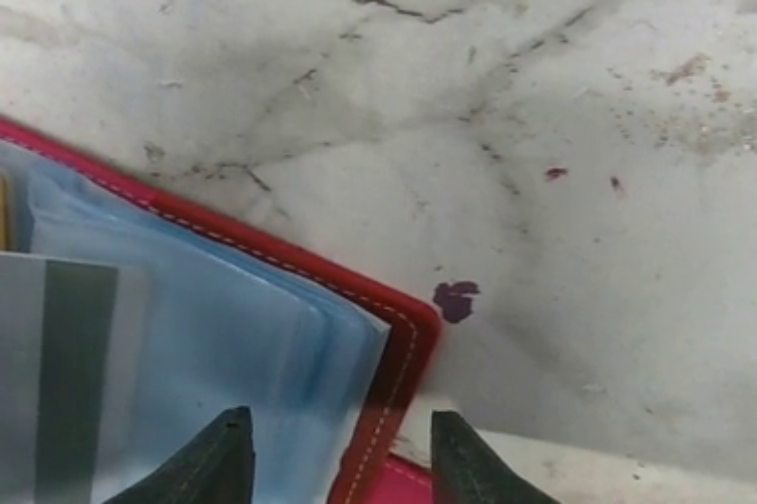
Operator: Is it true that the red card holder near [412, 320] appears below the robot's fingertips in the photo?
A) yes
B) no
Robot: B)
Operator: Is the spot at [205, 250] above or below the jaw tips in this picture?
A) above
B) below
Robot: A)
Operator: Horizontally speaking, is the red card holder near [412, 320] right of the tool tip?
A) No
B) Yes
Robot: B)
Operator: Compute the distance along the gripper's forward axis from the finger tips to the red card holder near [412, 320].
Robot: 1.3 cm
